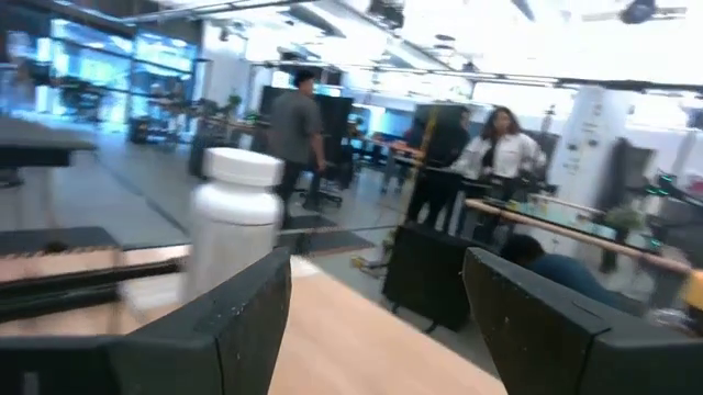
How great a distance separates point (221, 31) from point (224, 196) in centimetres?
527.3

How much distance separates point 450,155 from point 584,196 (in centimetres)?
172.6

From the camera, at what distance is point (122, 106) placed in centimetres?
471.5

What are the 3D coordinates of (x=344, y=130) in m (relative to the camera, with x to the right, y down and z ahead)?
(-0.065, -0.886, 4.589)

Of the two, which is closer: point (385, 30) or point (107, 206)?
point (107, 206)

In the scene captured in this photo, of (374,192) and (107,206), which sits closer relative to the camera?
(107,206)

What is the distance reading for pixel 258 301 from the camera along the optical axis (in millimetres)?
76

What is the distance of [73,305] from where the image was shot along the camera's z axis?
0.477 m

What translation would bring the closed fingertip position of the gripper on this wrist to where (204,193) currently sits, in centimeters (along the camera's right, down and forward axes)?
(-11.6, -2.2, 15.1)

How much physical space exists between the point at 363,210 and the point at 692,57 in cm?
370.9

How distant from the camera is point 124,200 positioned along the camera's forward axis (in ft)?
10.889

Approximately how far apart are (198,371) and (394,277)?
2489 millimetres

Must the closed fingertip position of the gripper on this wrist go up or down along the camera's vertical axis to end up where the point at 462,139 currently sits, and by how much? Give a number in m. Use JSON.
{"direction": "up", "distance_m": 0.501}

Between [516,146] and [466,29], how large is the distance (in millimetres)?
2334

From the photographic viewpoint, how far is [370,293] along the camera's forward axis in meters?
2.570

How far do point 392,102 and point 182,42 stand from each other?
9.521 ft

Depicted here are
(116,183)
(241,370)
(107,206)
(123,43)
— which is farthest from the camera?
(123,43)

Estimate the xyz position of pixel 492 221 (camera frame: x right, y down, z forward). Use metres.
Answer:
(0.978, 0.151, 2.428)

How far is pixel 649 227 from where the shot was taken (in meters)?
2.235

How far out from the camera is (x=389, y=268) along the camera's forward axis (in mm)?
2482

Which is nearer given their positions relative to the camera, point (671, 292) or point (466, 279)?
point (466, 279)

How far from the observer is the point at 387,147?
16.180 ft

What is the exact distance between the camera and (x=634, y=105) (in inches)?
137.76

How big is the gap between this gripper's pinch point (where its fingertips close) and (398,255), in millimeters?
2378

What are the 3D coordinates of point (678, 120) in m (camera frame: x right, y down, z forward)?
(3.143, -0.754, 3.374)

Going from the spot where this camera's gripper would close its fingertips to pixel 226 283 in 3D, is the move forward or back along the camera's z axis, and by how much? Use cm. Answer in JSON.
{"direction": "back", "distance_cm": 2.9}

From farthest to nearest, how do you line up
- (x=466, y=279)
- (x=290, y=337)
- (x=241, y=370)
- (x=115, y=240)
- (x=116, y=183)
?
(x=116, y=183) > (x=115, y=240) > (x=290, y=337) > (x=466, y=279) > (x=241, y=370)
